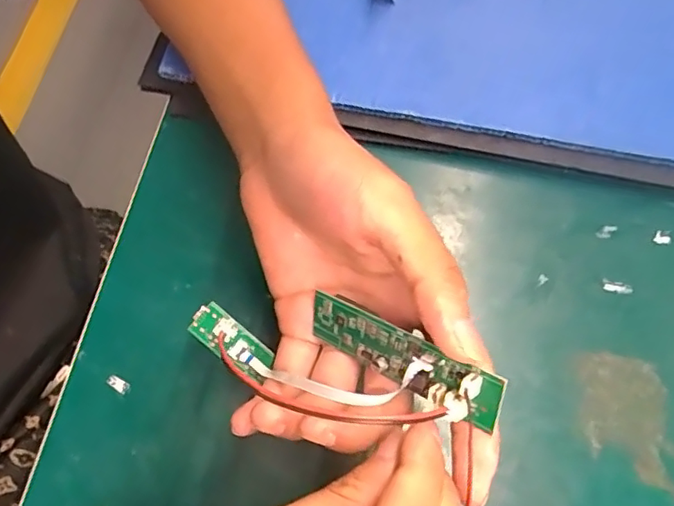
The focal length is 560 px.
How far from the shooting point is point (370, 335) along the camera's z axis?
8.33 inches

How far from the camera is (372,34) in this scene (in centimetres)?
35.3

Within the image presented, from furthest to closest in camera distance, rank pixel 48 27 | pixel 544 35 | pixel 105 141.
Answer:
pixel 105 141, pixel 48 27, pixel 544 35

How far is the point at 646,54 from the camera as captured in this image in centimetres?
32.7

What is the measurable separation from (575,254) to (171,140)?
233 millimetres

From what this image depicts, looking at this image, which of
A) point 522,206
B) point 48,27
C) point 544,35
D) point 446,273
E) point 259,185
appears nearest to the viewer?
point 446,273

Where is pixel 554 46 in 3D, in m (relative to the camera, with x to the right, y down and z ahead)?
(0.122, -0.117, 0.334)

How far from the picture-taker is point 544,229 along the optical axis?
1.006ft

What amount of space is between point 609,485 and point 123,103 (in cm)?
138.6

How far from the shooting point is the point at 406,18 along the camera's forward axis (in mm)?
349

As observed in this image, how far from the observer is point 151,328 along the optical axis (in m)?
0.276

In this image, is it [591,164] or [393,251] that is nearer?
[393,251]

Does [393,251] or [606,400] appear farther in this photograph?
[606,400]

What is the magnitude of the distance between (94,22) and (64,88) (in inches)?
7.03

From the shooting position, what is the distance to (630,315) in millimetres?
293

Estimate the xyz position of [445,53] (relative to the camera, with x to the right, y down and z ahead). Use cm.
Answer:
(6.3, -11.7, 34.0)

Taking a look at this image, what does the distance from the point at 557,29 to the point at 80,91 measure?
132.3 centimetres

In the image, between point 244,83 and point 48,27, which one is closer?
point 244,83

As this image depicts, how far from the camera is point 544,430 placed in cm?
26.7

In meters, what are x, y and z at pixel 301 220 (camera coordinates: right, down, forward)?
(-0.015, -0.013, 0.222)

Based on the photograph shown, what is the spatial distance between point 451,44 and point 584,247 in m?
0.140

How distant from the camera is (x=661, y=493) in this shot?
0.847ft

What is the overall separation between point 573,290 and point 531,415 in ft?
0.231
